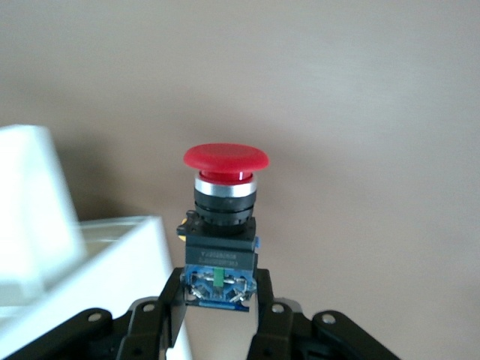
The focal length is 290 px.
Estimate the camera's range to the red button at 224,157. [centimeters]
12.7 centimeters
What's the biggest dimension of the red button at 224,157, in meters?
0.038 meters
